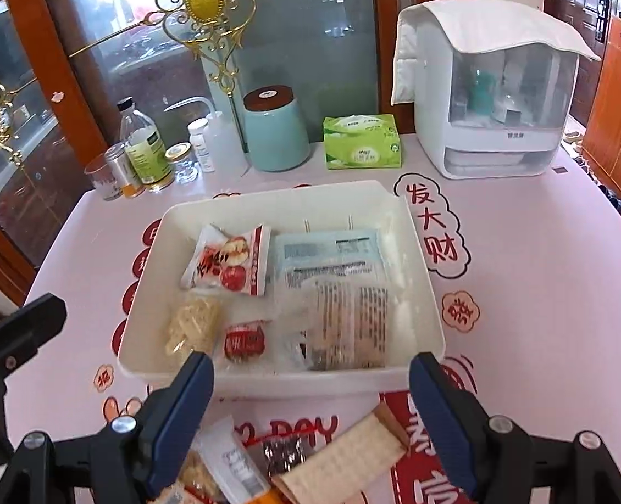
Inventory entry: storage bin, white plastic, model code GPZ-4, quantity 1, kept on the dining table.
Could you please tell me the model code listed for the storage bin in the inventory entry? The model code is GPZ-4.
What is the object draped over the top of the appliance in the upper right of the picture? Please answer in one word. Cloth
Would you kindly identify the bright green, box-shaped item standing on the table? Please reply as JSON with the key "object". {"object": "tissue pack"}
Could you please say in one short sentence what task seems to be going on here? A robot seems to be sorting packaged snacks using a white bin on a table.
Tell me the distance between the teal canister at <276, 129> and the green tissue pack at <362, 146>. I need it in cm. 14.2 cm
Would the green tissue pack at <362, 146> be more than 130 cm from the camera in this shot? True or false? false
